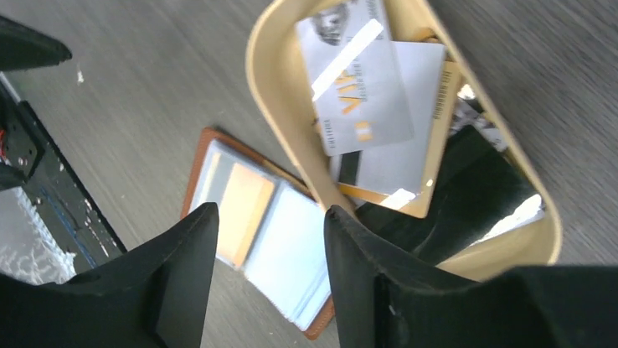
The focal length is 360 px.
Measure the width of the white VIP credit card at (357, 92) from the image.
I'd say 52 millimeters.
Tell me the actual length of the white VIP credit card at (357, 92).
Estimated 84 millimeters.
